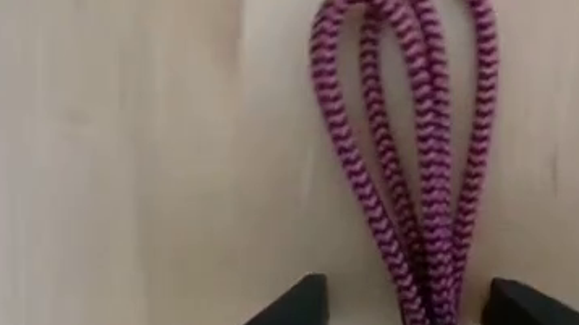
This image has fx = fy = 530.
<question>Estimate the distance between the camera and the surface at (217, 126). (in inches)</question>
<answer>4.0 in</answer>
<question>Estimate the distance between the camera and the surface at (442, 157). (in inches)</question>
<answer>3.6 in</answer>
<question>Estimate the distance between the camera and the surface at (293, 272). (in inches)</question>
<answer>4.1 in</answer>
<question>Estimate the distance between the camera and the surface at (118, 110). (in inches)</question>
<answer>4.2 in</answer>
<question>Estimate the distance between the camera and the surface at (576, 84). (in inches)</question>
<answer>3.5 in</answer>
